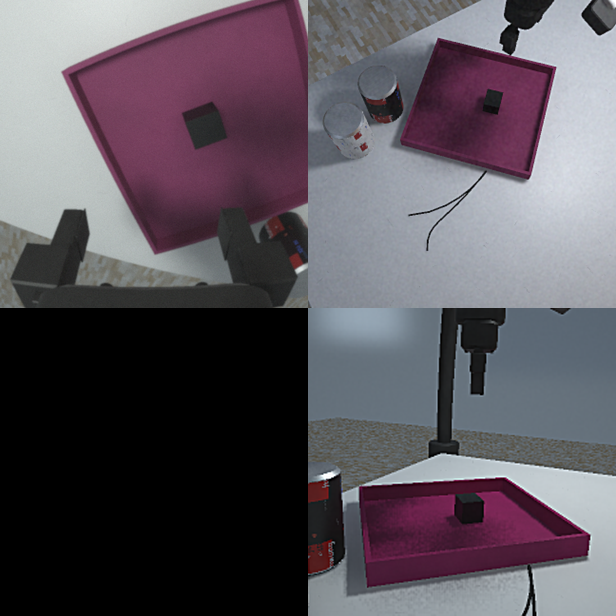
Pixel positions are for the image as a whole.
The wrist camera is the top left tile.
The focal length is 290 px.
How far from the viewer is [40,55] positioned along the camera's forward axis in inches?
11.52

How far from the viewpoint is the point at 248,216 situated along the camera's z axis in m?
0.374

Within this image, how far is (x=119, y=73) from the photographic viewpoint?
30.2 cm

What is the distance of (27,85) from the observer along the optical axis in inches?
12.12

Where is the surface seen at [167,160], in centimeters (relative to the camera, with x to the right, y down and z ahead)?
(1.6, 0.7, 34.9)

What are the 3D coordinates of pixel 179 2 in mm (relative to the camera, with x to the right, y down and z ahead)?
(27, -156, 272)

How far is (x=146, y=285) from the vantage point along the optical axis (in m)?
1.375

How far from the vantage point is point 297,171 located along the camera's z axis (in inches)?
14.18

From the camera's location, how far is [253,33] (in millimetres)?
283

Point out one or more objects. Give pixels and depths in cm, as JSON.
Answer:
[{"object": "tray", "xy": [249, 100], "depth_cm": 31.7}, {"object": "can", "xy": [298, 252], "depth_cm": 31.8}, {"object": "block", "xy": [204, 125], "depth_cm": 29.3}]

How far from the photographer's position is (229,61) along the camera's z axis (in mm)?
297
